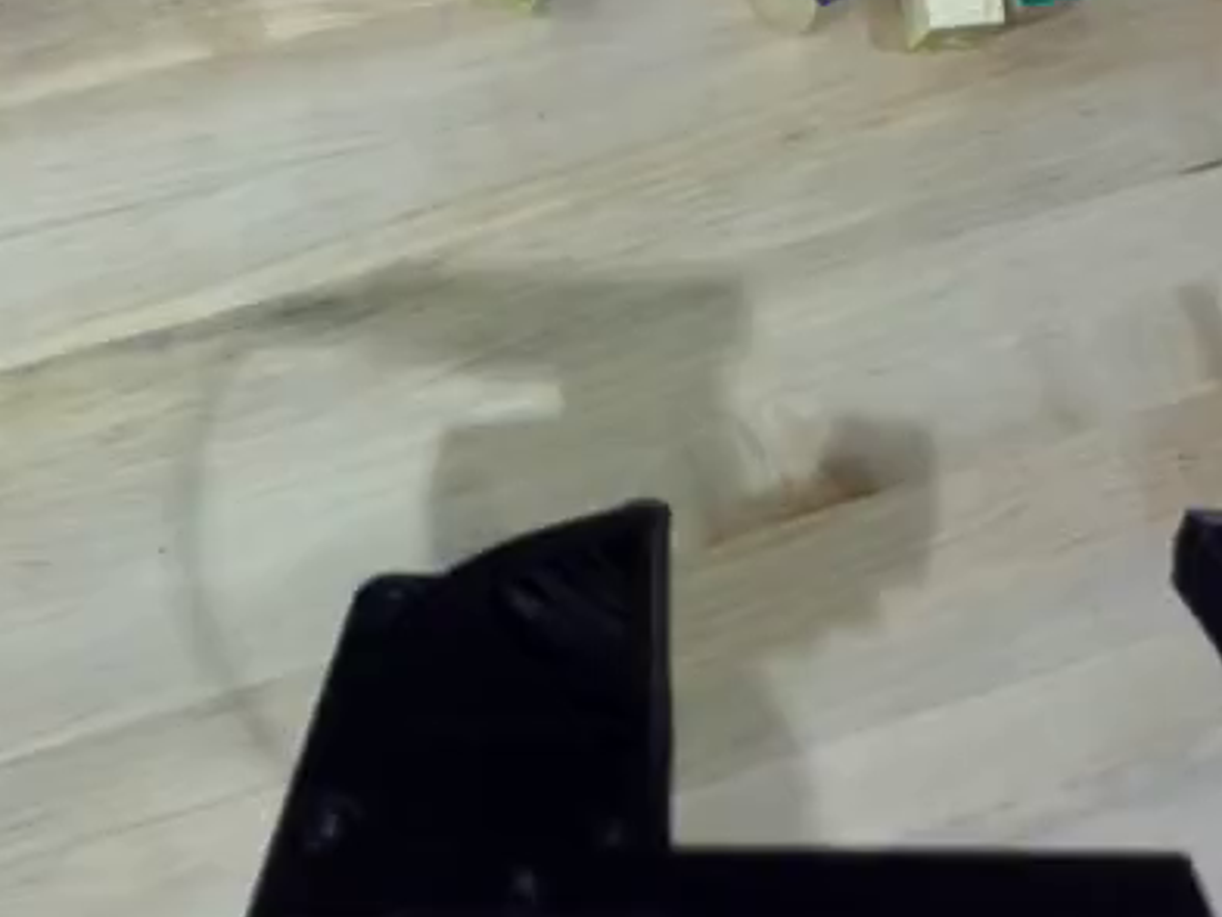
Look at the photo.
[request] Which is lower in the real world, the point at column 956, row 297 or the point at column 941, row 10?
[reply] The point at column 956, row 297.
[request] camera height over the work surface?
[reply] About 445 millimetres.
